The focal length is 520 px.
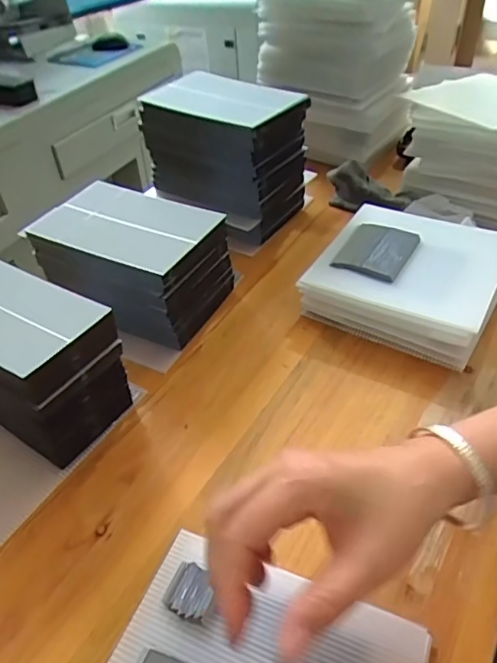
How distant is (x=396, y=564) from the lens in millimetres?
234

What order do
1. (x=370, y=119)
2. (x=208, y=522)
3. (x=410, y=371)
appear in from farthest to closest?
(x=370, y=119), (x=410, y=371), (x=208, y=522)

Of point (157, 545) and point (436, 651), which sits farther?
point (157, 545)

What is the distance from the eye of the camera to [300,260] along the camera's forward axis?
1.928ft

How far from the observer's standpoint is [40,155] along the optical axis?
1215 mm

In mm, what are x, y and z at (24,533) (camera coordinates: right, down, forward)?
(-158, 141, 362)

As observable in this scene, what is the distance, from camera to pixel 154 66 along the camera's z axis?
142.6cm

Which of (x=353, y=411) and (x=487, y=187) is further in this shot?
(x=487, y=187)

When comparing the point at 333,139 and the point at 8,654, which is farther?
the point at 333,139

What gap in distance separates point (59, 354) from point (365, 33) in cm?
55.5

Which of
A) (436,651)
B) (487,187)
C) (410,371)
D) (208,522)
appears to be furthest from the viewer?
(487,187)

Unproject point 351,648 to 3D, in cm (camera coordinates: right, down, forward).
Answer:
(5.7, 17.7, 28.8)

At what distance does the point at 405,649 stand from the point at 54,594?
216 millimetres

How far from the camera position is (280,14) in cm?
66.2

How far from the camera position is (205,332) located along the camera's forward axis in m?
0.518

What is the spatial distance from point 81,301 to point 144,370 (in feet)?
0.361

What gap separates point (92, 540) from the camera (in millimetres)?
358

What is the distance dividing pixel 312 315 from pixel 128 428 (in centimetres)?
20.9

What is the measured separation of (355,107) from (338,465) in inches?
22.11

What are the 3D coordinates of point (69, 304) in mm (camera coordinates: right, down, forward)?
(-133, -20, 384)

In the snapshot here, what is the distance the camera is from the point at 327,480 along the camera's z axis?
24.8 cm

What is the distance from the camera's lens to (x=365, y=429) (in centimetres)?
41.5

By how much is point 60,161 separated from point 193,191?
2.510 ft
